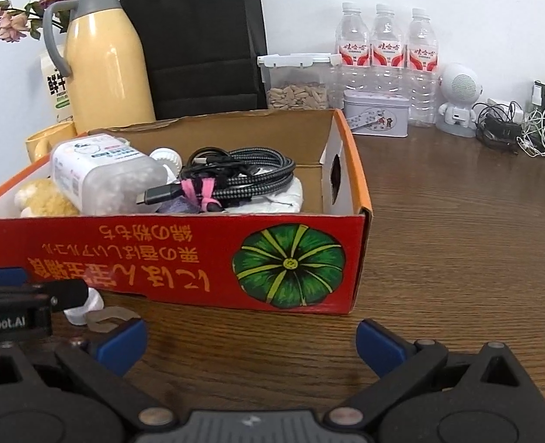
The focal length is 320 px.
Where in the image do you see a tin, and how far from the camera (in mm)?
(376,114), 468 mm

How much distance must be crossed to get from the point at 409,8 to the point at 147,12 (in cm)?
47.4

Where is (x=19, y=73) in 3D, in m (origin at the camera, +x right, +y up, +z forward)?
(-0.730, 0.458, 0.662)

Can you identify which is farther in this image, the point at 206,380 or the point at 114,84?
the point at 114,84

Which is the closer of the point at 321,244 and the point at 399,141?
the point at 321,244

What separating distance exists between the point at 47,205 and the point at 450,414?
10.45 inches

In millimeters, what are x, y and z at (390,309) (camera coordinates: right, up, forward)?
(74, -54, 187)

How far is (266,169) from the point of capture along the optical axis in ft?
0.720

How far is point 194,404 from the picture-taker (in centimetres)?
13.9

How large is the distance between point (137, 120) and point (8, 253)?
1.073 feet

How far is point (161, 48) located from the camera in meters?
0.499

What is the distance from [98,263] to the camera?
18.5 cm

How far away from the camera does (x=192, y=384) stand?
0.149m

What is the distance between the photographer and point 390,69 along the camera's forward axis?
497 mm

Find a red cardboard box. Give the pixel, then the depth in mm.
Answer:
[165,262], 177 mm

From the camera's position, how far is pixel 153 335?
177mm

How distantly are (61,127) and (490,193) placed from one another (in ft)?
2.181

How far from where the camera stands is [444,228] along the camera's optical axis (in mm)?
259

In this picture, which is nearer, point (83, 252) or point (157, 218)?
point (157, 218)
